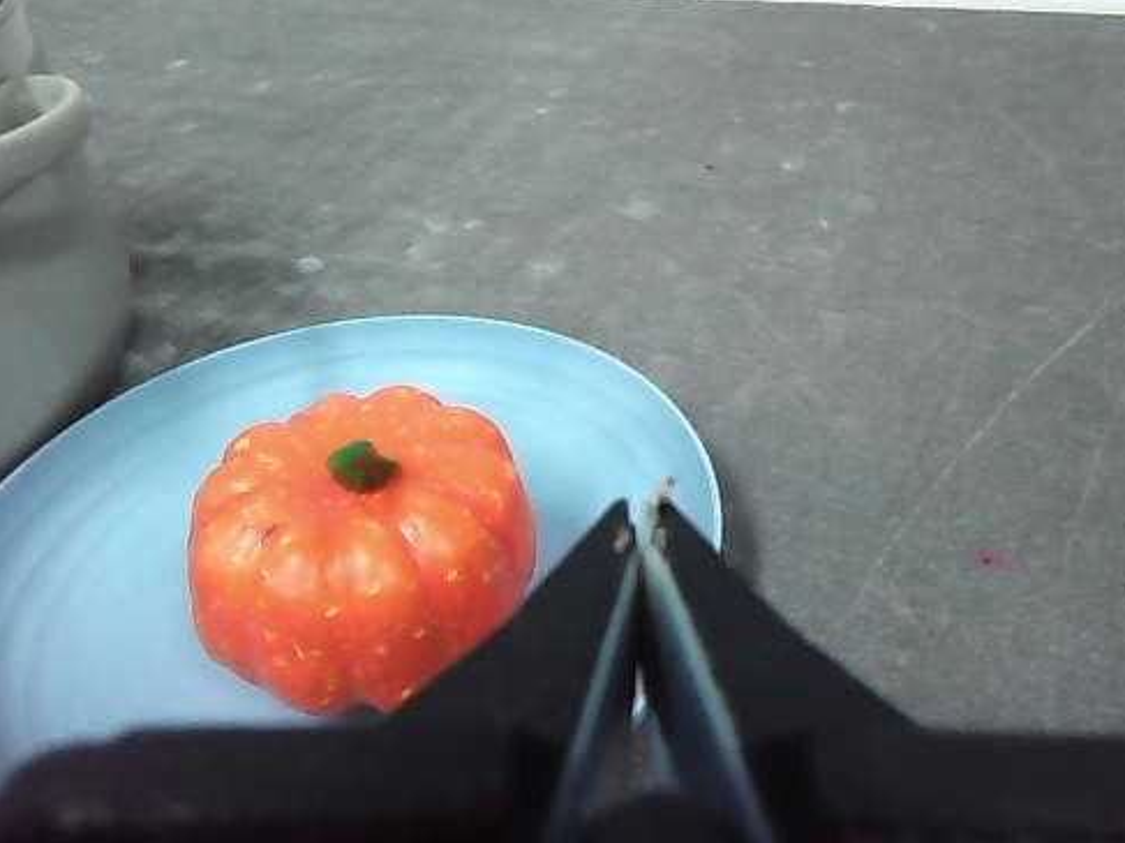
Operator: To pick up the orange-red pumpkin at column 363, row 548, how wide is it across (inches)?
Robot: I'd put it at 3 inches.
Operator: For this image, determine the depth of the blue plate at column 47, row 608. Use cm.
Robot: It's 28 centimeters away.
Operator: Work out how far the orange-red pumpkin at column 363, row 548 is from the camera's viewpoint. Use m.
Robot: It's 0.22 meters away.
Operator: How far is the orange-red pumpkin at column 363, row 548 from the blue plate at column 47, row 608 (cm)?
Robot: The distance is about 11 centimeters.
